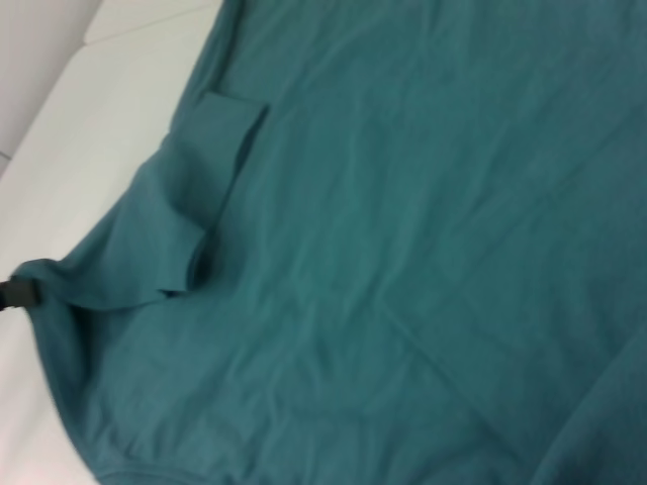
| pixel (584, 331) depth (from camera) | 23.7 cm |
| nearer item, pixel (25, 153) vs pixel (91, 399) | Pixel (91, 399) |
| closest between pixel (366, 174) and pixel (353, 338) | Pixel (353, 338) |
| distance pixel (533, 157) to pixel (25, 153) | 67.0 cm |
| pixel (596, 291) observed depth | 24.0 cm |
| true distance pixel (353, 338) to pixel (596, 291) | 11.5 cm |
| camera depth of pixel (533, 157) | 28.4 cm |
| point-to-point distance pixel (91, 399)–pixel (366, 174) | 23.8 cm |
